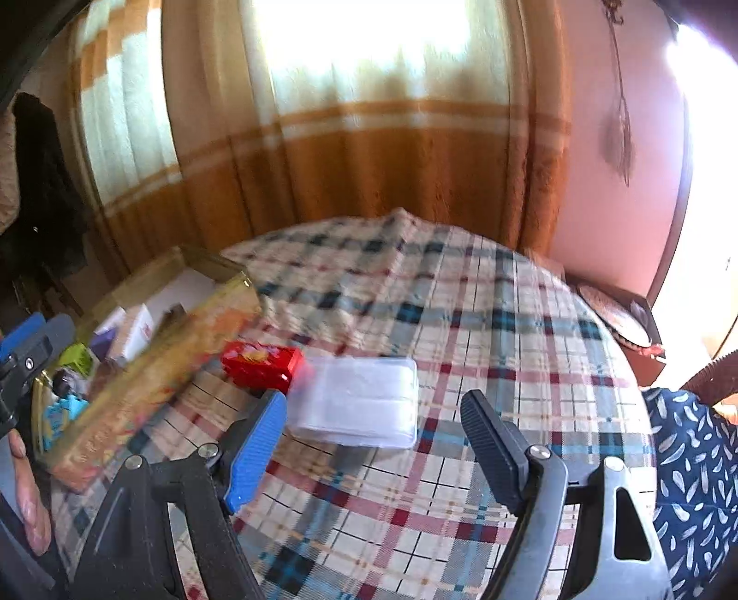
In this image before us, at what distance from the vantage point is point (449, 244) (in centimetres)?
31.3

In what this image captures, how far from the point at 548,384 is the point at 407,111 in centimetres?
54.2

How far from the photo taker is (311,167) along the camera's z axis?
1.929ft

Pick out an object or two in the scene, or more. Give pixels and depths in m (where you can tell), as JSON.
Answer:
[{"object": "clear plastic box", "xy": [354, 402]}, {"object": "small red box", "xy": [262, 365], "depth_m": 0.176}]

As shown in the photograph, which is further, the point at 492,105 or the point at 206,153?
the point at 206,153

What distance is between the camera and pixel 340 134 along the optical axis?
0.531 meters

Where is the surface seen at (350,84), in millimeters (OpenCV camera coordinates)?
(-44, -474, 430)

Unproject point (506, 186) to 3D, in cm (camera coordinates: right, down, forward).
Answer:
(26.7, -26.3, 47.7)

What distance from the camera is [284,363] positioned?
17.6cm

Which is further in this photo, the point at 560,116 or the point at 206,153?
the point at 206,153

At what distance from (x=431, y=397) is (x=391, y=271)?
15.4cm

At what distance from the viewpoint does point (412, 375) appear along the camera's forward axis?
166mm

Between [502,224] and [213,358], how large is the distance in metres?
0.562

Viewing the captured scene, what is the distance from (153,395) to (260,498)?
12.7 centimetres

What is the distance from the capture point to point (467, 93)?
43.2 cm

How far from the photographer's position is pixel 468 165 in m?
0.514

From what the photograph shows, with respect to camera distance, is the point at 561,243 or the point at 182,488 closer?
the point at 182,488

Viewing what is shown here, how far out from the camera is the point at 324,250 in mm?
348
